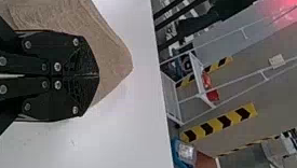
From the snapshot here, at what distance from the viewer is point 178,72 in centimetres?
284.7

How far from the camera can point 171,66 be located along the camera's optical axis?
294.0 centimetres

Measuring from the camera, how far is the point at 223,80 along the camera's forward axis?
93.08 inches

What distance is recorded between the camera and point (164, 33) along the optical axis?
3509mm

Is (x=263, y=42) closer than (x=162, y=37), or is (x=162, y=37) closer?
(x=263, y=42)

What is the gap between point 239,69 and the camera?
2295mm

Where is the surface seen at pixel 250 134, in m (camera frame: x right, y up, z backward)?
(1.088, -0.553, -2.423)

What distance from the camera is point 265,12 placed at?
2.453 metres

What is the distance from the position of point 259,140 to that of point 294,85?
93.9cm

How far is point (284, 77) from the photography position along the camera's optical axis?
1.946 m

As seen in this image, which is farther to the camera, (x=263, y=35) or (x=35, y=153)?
(x=263, y=35)

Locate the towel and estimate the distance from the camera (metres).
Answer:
(113,54), 0.407 metres

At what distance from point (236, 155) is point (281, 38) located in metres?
2.321

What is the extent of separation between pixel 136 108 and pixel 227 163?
323.0 cm

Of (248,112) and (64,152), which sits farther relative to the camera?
(248,112)

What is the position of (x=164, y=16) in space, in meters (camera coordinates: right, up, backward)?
(0.266, 1.095, -3.757)

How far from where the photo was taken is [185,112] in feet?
8.010

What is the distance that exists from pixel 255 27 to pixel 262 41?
0.230m
